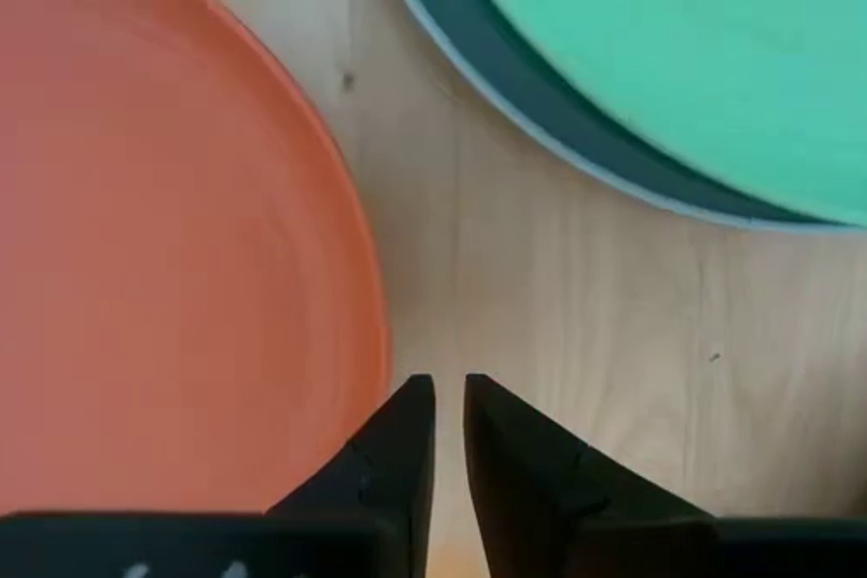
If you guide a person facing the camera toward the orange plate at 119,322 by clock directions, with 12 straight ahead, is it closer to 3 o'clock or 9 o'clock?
3 o'clock
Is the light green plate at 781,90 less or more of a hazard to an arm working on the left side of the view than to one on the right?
less
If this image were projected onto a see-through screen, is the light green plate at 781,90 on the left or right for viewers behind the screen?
left
